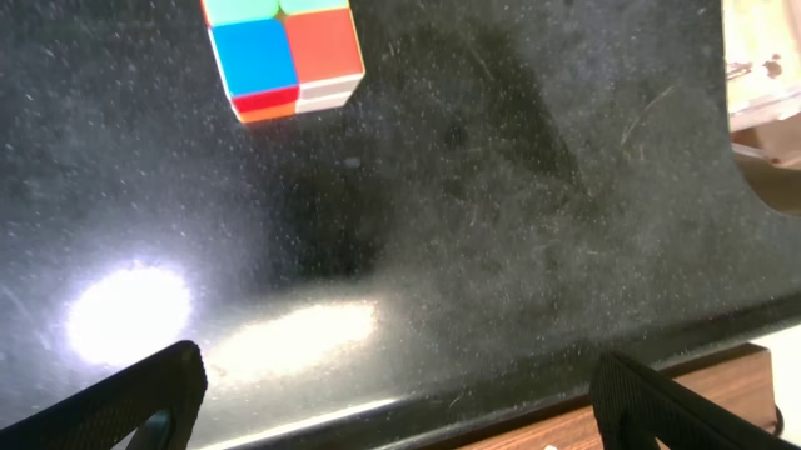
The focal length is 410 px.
Q: fingertip offset to the wooden strip @ (740, 375) in gripper frame? Use a full sentence. Answer: To bring the fingertips to the wooden strip @ (740, 375), the gripper must move 21.1 centimetres to the right, 12.7 centimetres down and 11.1 centimetres forward.
